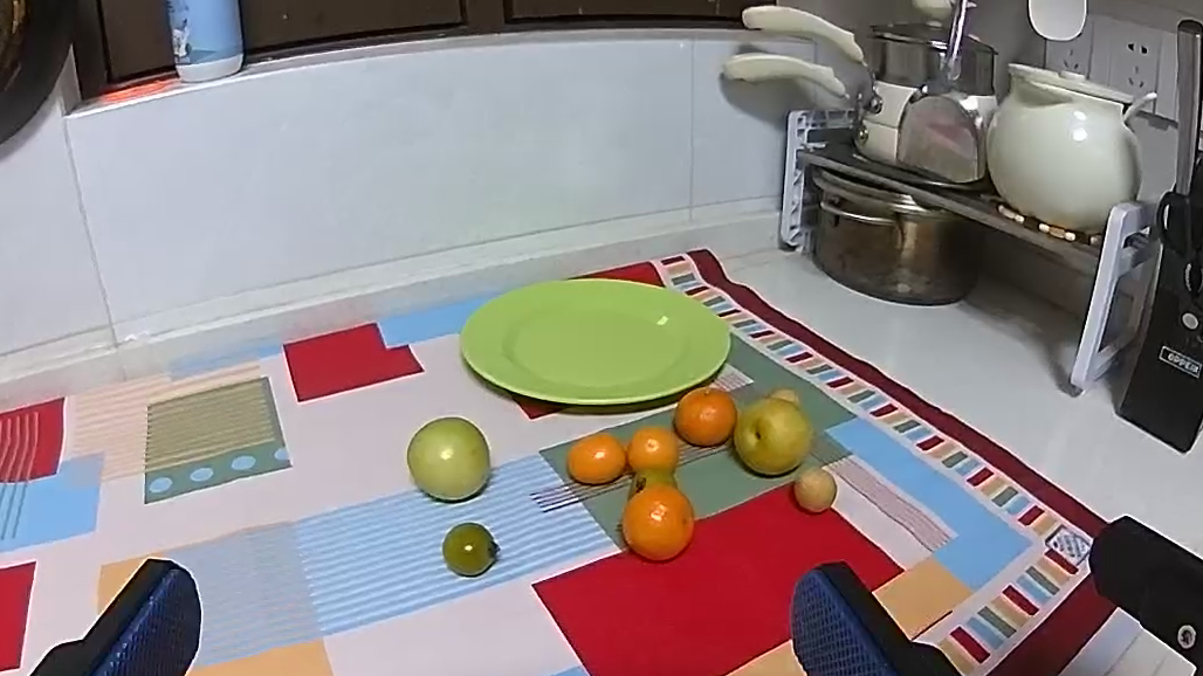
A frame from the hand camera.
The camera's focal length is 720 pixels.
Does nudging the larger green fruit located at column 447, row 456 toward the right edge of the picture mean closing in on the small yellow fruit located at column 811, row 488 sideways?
yes
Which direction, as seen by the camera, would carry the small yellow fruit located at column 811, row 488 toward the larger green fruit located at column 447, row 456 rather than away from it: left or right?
left
